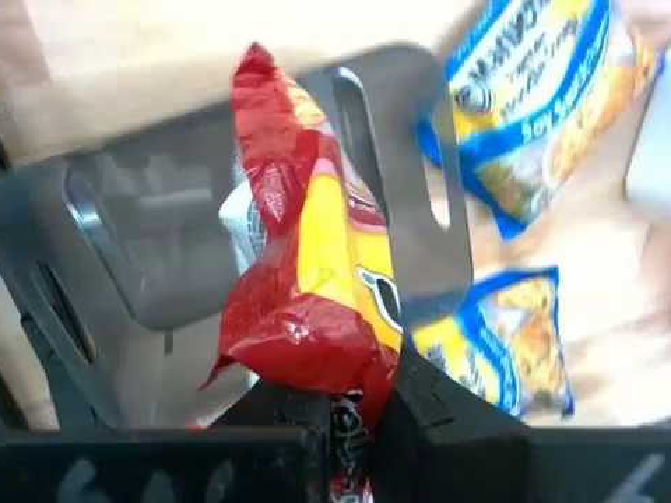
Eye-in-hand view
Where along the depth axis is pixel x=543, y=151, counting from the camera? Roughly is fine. 0.28 m
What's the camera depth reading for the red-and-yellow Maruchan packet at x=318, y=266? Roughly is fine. 0.08 m
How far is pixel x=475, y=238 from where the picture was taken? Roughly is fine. 0.33 m
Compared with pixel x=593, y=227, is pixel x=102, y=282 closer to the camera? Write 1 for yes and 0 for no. 1
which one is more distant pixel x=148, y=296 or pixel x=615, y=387 pixel x=615, y=387
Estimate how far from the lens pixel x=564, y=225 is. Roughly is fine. 0.35 m
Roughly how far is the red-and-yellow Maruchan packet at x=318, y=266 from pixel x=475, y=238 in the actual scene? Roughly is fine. 0.27 m
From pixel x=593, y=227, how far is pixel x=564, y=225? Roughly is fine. 0.03 m
